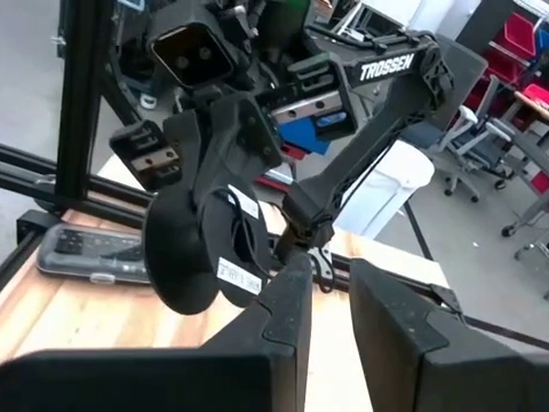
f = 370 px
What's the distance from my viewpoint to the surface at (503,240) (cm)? 305.4
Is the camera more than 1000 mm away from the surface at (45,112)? yep
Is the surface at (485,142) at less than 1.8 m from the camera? nope
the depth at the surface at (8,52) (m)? 2.221
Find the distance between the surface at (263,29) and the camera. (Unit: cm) 28.8
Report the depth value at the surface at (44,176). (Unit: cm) 57.5
